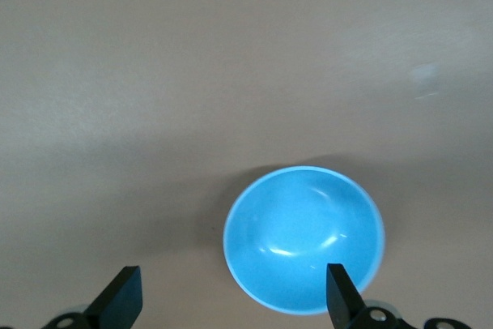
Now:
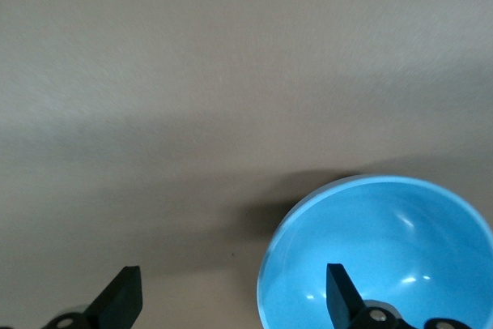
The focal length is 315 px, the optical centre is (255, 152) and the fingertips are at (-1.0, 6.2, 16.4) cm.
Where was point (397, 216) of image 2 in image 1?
[318, 193]
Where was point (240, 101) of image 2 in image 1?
[212, 120]
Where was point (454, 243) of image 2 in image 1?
[355, 209]
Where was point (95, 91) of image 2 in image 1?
[114, 117]
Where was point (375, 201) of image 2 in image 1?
[302, 183]
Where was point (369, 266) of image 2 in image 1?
[304, 229]
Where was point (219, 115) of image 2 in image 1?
[199, 130]
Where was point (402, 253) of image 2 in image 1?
[326, 219]
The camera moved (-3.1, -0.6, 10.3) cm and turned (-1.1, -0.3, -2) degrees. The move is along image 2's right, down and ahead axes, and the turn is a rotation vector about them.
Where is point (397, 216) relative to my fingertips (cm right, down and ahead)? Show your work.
Match in image 1: (318, 193)
Lens distortion: small
With the camera's turn undone = (318, 193) rotated by (1.1, 0.3, 2) degrees = (318, 189)
Shift in x = 318 - 397 = -79 px
Pixels from centre = 318 - 255 = 63 px
Depth = (focal length * move right - pixels from centre * move ahead) / shift = (315 * (-3.1) - 63 * 10.3) / (-79) = (-976.5 - 648.9) / (-79) = -1625.4 / (-79) = 20.6 cm
Right of the camera = (x - centre x) * depth / focal length = (397 - 255) * 20.6 / 315 = 9.3 cm
Down from the camera = (y - centre y) * depth / focal length = (216 - 152) * 20.6 / 315 = 4.2 cm
Offset = (right, down, depth) - fingertips = (9.3, 4.2, 20.6) - (-1.0, 6.2, 16.4) = (10.3, -2.0, 4.2) cm
Would the fingertips close on that exact spot? no
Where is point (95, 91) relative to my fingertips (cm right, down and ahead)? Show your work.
Match in image 1: (114, 117)
Lens distortion: small
With the camera's turn undone = (114, 117) rotated by (1.1, 0.3, 2) degrees = (117, 106)
Shift in x = 117 - 95 = 22 px
Pixels from centre = 117 - 255 = -138 px
Depth = (focal length * move right - pixels from centre * move ahead) / shift = (315 * (-3.1) - (-138) * 10.3) / 22 = (-976.5 - (-1421.4)) / 22 = 444.9 / 22 = 20.2 cm
Right of the camera = (x - centre x) * depth / focal length = (95 - 255) * 20.2 / 315 = -10.3 cm
Down from the camera = (y - centre y) * depth / focal length = (91 - 152) * 20.2 / 315 = -3.9 cm
Offset = (right, down, depth) - fingertips = (-10.3, -3.9, 20.2) - (-1.0, 6.2, 16.4) = (-9.3, -10.1, 3.8) cm
Would the fingertips close on that exact spot? no
